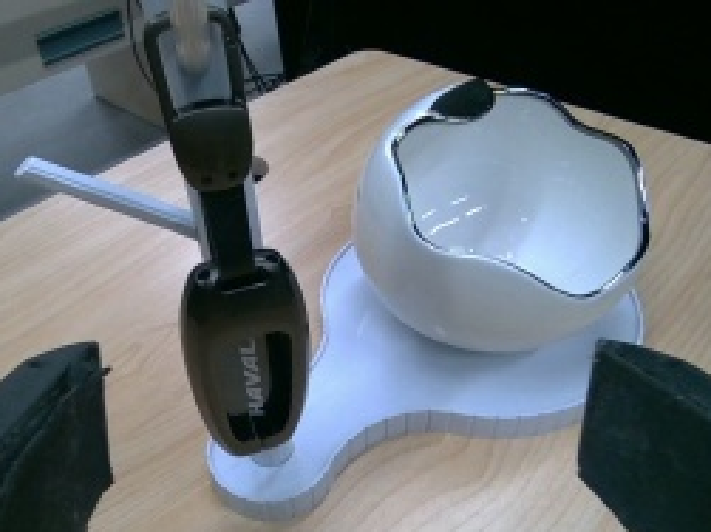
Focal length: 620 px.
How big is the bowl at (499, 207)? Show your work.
True span: about 12.3 cm
Opposite edges: (369, 157), (630, 287)
Span in pixels = sqrt((630 - 369)^2 + (287 - 157)^2) = 292 px
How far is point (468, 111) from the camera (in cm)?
27.0
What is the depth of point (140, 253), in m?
0.411
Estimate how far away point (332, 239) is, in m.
0.406
